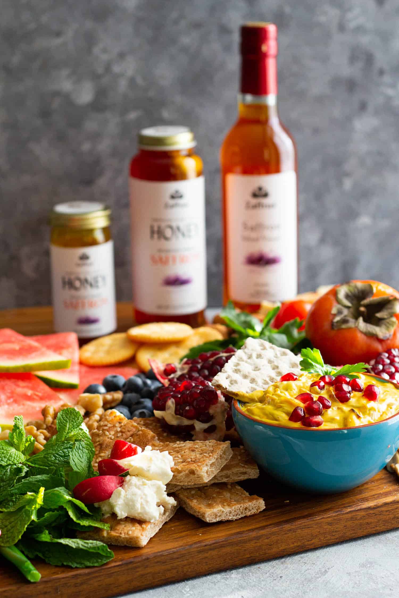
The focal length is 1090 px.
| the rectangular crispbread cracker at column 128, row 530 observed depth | 66 cm |
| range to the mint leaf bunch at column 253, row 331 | 85 cm |
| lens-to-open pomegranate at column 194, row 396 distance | 73 cm |
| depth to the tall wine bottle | 94 cm |
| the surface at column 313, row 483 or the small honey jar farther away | the small honey jar |
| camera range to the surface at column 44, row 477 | 67 cm |
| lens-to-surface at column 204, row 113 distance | 105 cm |
